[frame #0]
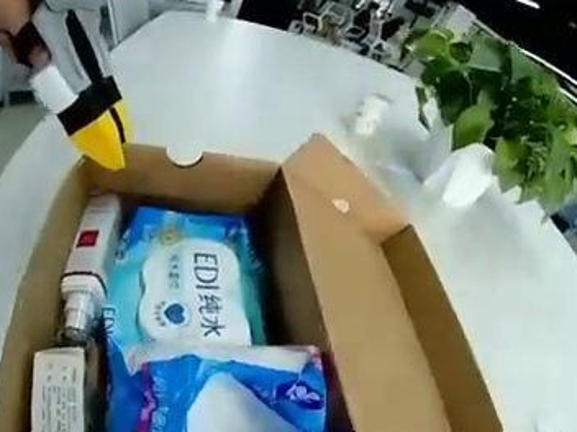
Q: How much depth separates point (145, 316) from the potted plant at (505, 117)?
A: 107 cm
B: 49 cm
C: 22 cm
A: C: 22 cm
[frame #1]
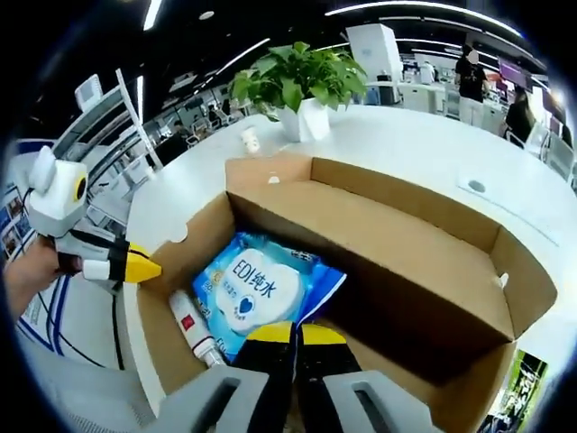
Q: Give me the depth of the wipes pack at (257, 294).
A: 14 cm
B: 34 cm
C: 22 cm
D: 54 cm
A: A: 14 cm
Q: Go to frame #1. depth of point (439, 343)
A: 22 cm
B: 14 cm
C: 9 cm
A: C: 9 cm
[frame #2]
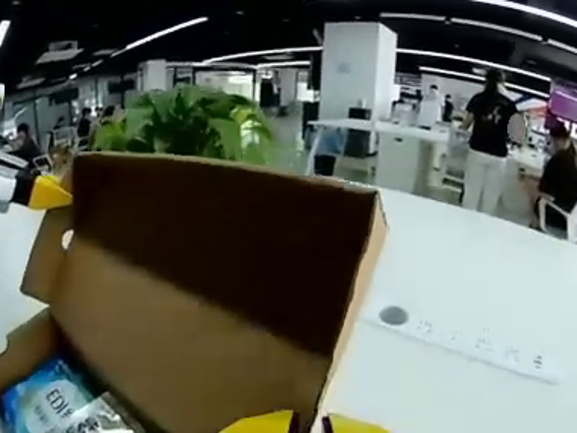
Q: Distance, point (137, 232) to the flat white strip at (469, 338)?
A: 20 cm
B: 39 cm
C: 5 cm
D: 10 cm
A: B: 39 cm
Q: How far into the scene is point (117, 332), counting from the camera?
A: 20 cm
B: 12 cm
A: A: 20 cm
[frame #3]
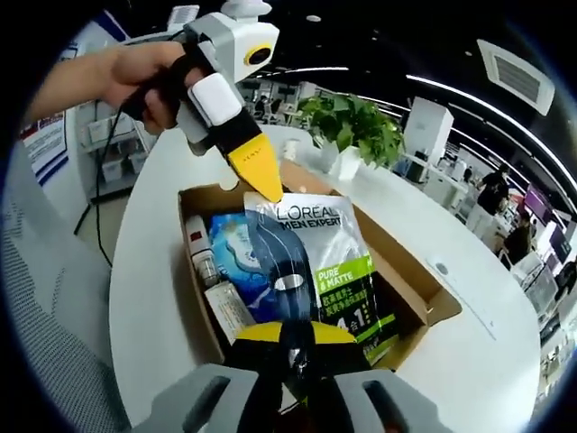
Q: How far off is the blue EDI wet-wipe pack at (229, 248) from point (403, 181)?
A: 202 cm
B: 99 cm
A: B: 99 cm
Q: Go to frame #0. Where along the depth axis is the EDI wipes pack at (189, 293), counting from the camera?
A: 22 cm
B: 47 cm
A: A: 22 cm
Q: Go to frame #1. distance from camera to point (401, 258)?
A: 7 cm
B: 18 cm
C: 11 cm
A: C: 11 cm
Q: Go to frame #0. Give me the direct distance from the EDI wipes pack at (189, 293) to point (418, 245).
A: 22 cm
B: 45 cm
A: A: 22 cm
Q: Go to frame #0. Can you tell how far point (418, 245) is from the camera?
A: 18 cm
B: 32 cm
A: B: 32 cm
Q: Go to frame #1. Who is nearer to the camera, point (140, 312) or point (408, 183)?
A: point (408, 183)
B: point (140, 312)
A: B: point (140, 312)
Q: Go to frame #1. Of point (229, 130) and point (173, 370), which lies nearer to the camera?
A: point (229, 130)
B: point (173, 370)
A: B: point (173, 370)
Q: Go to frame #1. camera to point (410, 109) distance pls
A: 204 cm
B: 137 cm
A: A: 204 cm
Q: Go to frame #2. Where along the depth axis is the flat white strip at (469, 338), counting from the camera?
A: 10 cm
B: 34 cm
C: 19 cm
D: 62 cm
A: B: 34 cm
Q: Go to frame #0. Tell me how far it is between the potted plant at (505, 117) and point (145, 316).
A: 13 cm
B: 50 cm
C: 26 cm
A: B: 50 cm
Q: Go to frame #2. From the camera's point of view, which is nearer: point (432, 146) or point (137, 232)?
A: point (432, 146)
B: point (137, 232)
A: B: point (137, 232)
